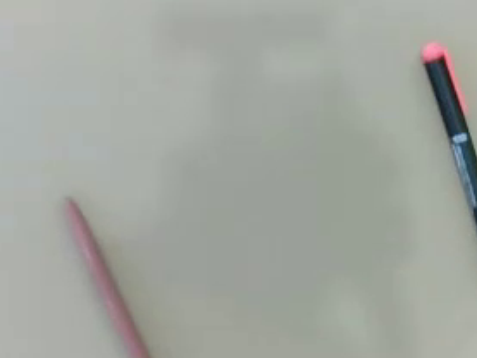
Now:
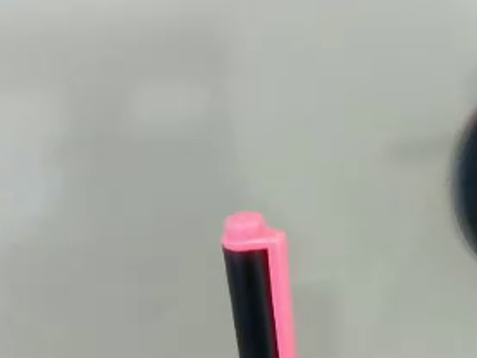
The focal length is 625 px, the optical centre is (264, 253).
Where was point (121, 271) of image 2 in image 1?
[466, 21]
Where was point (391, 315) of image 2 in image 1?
out of view
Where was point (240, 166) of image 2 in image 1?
out of view
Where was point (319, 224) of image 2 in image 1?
out of view
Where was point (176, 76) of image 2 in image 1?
out of view
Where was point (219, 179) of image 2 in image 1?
out of view
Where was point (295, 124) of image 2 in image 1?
out of view
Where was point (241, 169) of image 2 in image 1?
out of view
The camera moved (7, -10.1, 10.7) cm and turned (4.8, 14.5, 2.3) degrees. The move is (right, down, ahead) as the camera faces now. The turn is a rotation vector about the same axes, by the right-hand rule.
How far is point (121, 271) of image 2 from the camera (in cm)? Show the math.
Match in image 1: (466, 21)
Lens distortion: too large to triangulate
Estimated depth ≈ 21.3 cm
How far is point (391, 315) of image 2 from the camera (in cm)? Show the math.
Match in image 1: out of view, so can't triangulate
Estimated depth ≈ 24.0 cm
